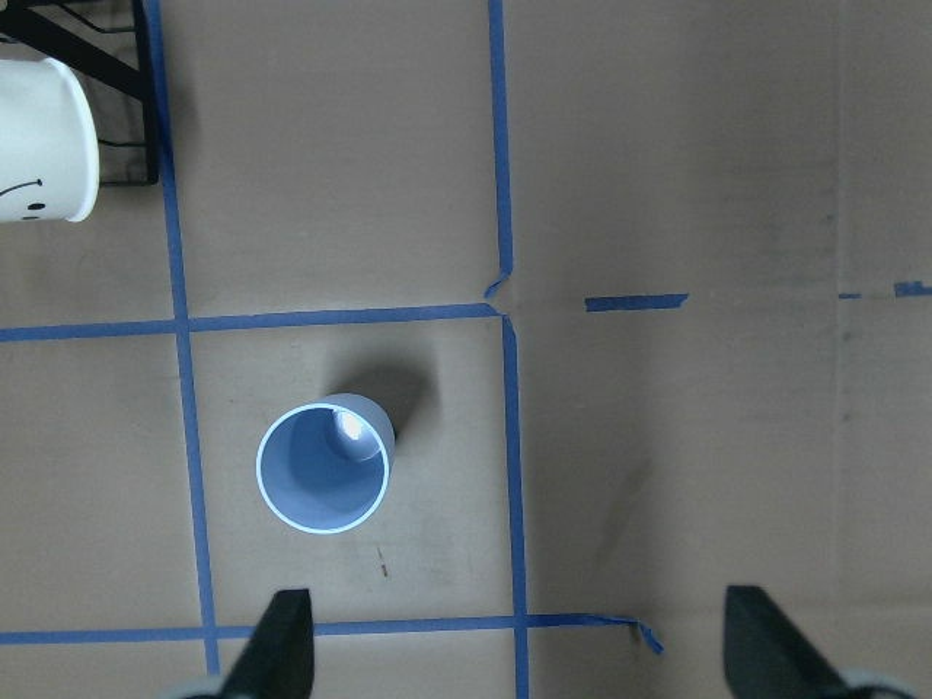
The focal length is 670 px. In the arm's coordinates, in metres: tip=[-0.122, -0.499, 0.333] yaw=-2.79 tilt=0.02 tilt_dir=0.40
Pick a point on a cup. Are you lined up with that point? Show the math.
Cup: at (325, 455)
Where the gripper would land: (497, 381)
Gap right in the picture ≈ -0.127 m
Gap up in the picture ≈ -0.053 m
Picture right, in the arm's axes = (cos(yaw), sin(yaw)) = (cos(-2.79), sin(-2.79)) = (-0.939, -0.344)
Picture up, in the arm's axes = (-sin(yaw), cos(yaw)) = (0.344, -0.939)
Move = gap right · picture right + gap up · picture up = -0.127 · (-0.939, -0.344) + (-0.053) · (0.344, -0.939) = (0.101, 0.093) m
New position = tip + move = (-0.122, -0.499) + (0.101, 0.093) = (-0.021, -0.406) m
Length of the move = √(0.101² + 0.093²) = 0.137 m
Lined up (within 0.02 m)? 0.137 ≥ 0.02, so no
